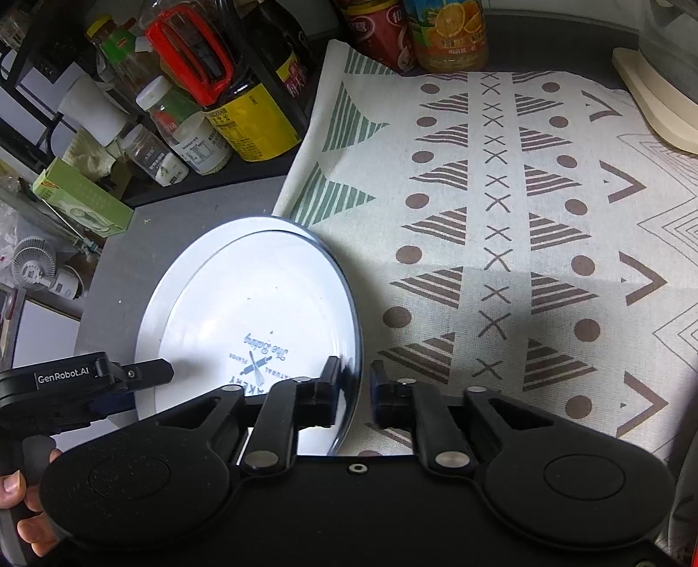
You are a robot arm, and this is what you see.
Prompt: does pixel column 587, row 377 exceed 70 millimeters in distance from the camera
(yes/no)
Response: yes

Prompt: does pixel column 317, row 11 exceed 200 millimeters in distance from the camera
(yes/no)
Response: yes

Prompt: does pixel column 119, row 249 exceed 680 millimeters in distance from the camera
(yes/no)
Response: no

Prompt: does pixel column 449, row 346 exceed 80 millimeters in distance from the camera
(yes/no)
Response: yes

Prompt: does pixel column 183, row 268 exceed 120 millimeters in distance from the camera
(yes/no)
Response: yes

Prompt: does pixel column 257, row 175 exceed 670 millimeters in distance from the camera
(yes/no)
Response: no

